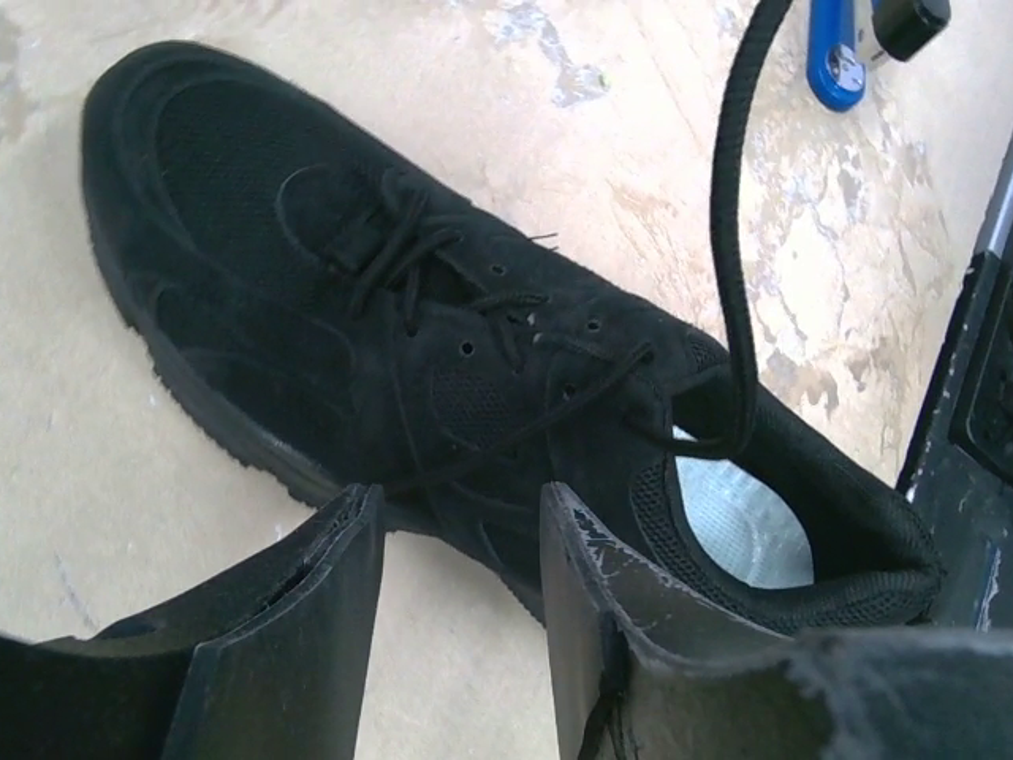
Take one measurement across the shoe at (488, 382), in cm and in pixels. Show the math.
Physical span: about 8.9 cm
Opposite edges: (400, 529), (564, 258)
Span in the image = sqrt((564 - 400)^2 + (529 - 258)^2) = 317 px
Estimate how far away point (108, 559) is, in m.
0.205
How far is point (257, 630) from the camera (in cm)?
7.1
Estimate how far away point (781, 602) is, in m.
0.180
